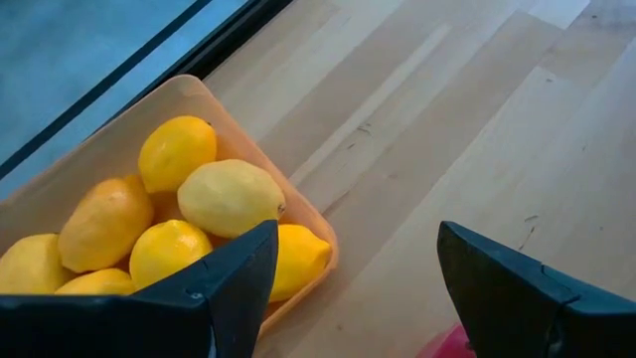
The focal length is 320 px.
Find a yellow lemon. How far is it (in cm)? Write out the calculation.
Position in the image: (303, 250)
Edges: (298, 292), (306, 228)
Span in the image = √((306 - 298)² + (292 - 228)²) = 64 px
Physical span ≈ 4.2 cm
Depth = focal length × physical span / span in the image = 320 × 4.2 / 64 = 21.0 cm
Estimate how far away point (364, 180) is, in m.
0.26
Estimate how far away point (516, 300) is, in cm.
6.7
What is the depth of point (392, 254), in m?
0.24
